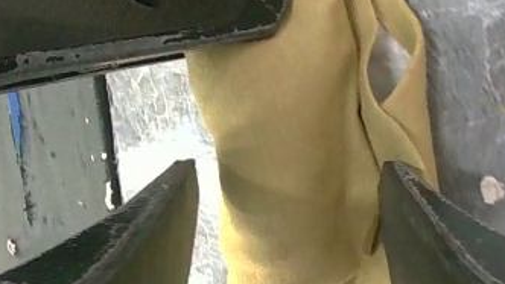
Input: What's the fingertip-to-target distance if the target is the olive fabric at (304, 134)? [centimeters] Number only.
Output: 2.4
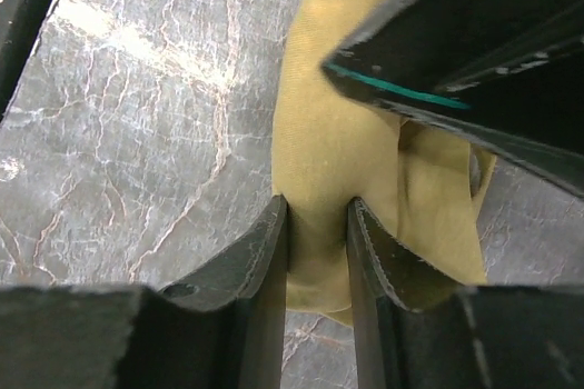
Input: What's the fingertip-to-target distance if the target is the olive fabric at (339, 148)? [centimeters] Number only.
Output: 2.8
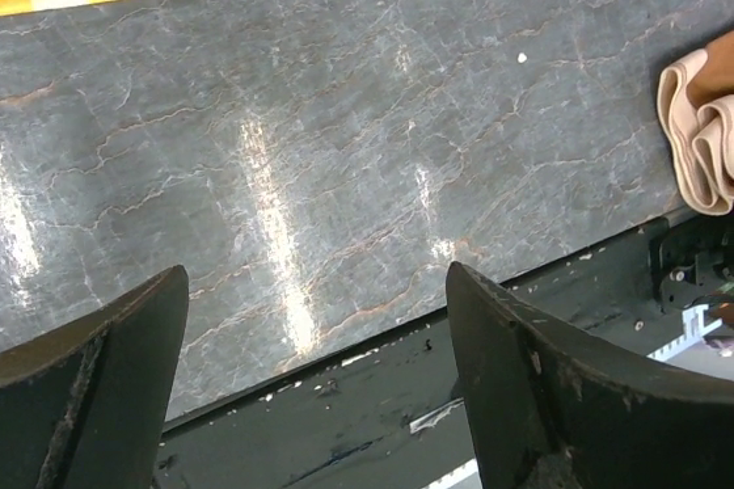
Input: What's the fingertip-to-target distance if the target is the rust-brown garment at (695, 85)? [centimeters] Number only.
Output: 41.3
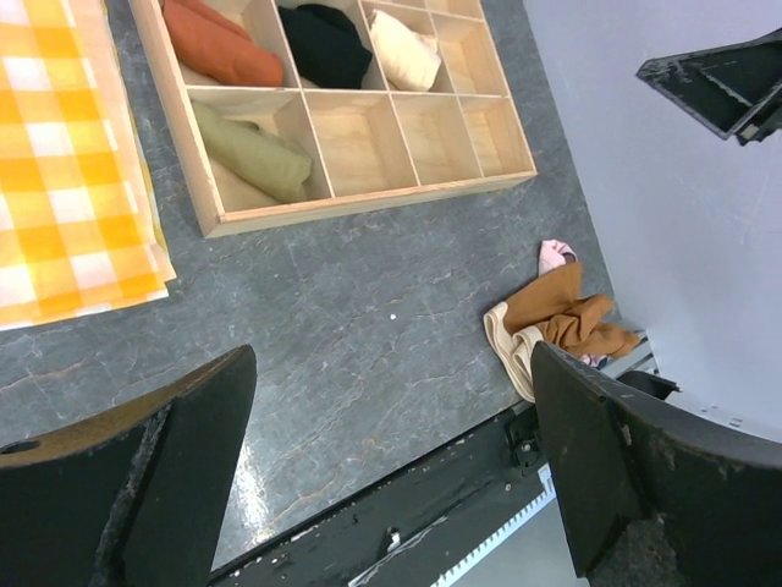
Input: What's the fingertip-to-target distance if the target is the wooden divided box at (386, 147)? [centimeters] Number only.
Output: 42.9
